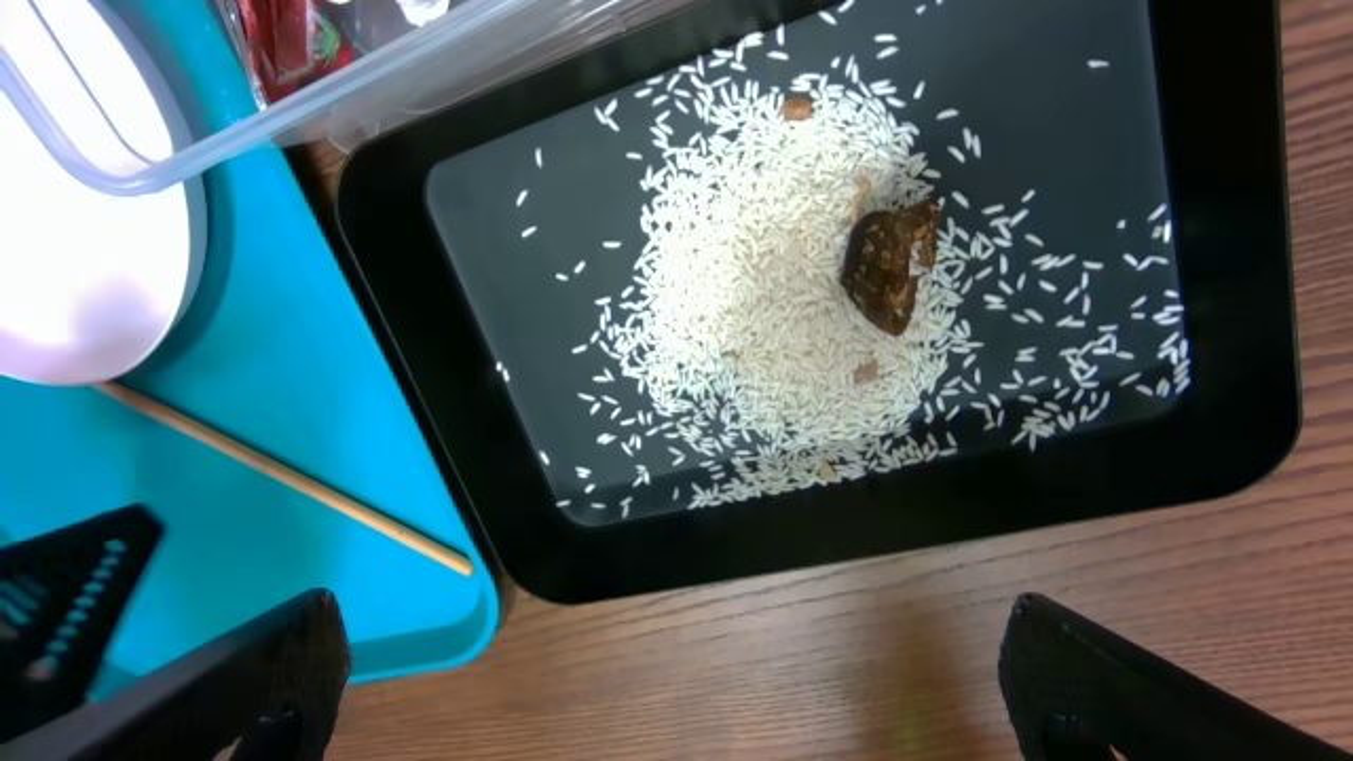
Length of the brown scrap at (891, 250)? Answer in a sentence.
Along its longest axis, the brown scrap at (891, 250) measures 1.4 inches.
The brown scrap at (891, 250) less wide than 0.43 inches? Return a boolean.
false
How distant is the black tray at (1191, 453) from the brown scrap at (891, 250)? Answer in a sentence.
The real-world distance between the brown scrap at (891, 250) and the black tray at (1191, 453) is approximately 5.1 inches.
Give me the depth of the black tray at (1191, 453). Answer in a sentence.
Along the camera's viewing axis, the black tray at (1191, 453) is 9.2 inches out.
